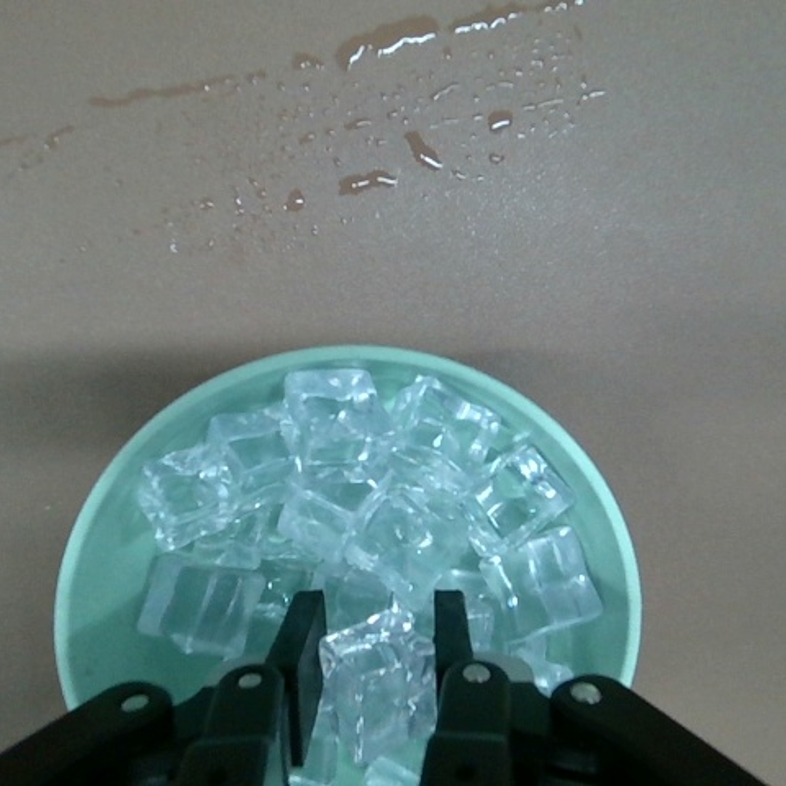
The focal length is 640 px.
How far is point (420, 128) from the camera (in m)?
0.18
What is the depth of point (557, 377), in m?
0.20
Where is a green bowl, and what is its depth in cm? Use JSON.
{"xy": [100, 650], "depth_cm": 15.1}
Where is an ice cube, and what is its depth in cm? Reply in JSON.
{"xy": [198, 606], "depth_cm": 16.4}
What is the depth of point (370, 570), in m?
0.17
